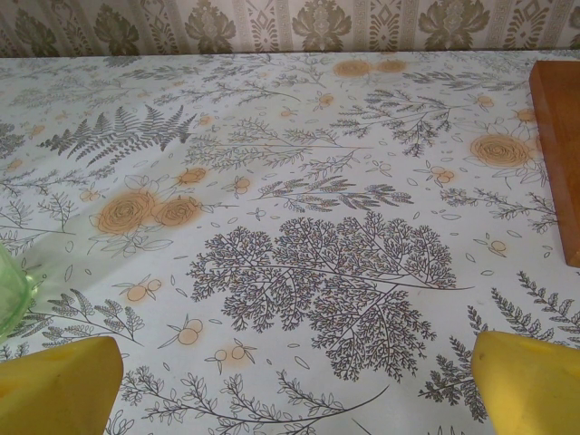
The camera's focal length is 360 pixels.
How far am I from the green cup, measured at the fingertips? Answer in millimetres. 201 millimeters
